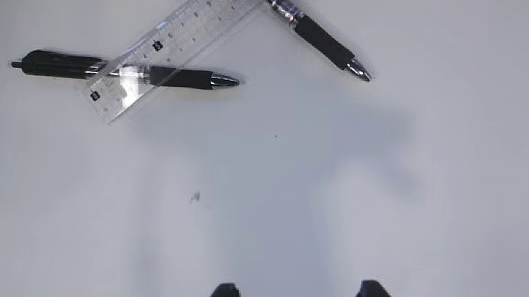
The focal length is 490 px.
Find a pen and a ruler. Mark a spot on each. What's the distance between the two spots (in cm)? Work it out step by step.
Pen: pixel (288, 12), depth ≈ 28.8 cm
Ruler: pixel (199, 25), depth ≈ 29.4 cm
Difference across the image ≈ 5.4 cm
Depth difference = 29.4 - 28.8 = 0.6 cm
Total distance = √(difference across the image² + depth difference²) = √(5.4² + 0.6²) = 5.4 cm
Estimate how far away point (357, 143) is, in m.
0.297
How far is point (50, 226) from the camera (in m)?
0.325
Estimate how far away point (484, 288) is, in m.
0.294
